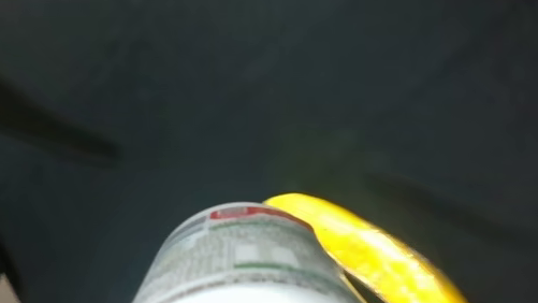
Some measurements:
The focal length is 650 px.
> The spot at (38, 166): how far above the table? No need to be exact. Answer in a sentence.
Its height is 0 centimetres.
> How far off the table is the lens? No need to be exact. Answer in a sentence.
The camera is at 38 centimetres.
